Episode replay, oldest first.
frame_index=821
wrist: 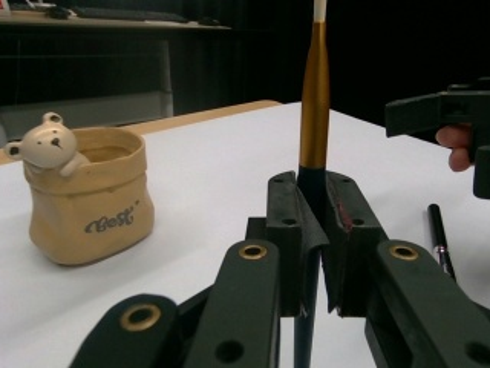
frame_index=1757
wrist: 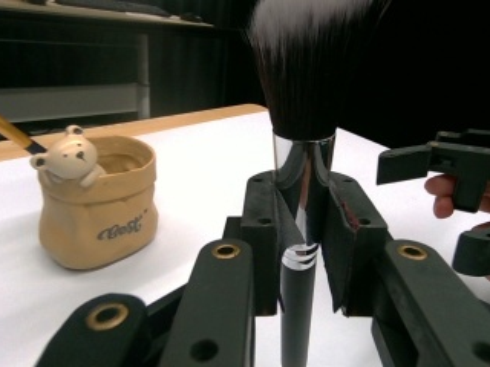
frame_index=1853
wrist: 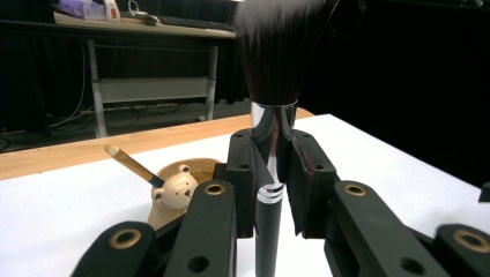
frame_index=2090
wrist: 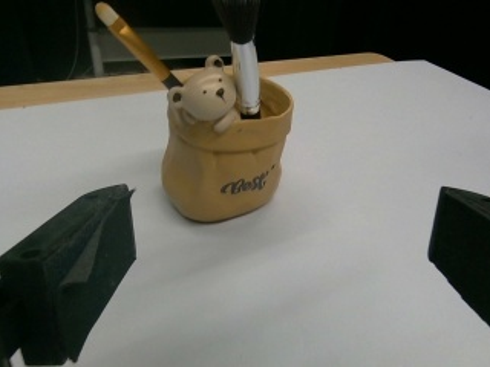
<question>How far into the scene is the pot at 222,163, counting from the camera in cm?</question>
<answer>19.3 centimeters.</answer>
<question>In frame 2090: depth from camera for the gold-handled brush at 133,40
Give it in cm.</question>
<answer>15.7 centimeters.</answer>
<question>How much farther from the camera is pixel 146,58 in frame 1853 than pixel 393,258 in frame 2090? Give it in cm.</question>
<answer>134.8 centimeters.</answer>
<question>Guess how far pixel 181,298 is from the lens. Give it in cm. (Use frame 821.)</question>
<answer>22.5 centimeters.</answer>
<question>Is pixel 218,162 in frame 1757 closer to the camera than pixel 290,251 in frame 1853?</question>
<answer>No.</answer>
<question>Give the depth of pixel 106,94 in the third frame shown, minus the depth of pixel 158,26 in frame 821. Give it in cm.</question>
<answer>30.8 centimeters.</answer>
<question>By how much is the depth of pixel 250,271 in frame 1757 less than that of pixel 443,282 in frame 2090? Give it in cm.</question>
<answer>14.3 centimeters.</answer>
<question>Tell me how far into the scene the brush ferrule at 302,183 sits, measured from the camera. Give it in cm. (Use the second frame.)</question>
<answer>8.9 centimeters.</answer>
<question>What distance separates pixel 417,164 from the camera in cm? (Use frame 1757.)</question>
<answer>22.9 centimeters.</answer>
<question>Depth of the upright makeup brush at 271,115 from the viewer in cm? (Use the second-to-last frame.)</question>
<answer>8.6 centimeters.</answer>
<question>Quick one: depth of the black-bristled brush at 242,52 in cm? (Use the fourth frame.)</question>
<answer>15.4 centimeters.</answer>
